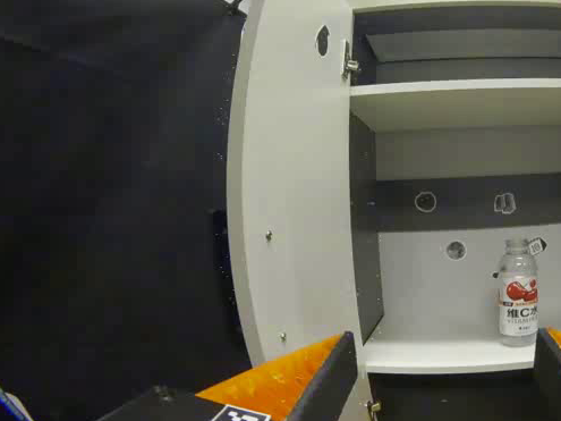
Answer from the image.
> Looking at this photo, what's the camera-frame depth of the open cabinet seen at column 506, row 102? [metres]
Approx. 0.439 m.
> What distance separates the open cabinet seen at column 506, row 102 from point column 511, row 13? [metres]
Approx. 0.169 m.
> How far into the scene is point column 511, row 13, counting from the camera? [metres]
Approx. 0.386 m.
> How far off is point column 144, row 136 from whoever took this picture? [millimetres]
Approx. 890 mm.
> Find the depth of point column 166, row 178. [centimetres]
Approx. 95.3 cm.
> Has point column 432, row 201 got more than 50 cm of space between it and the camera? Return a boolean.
True
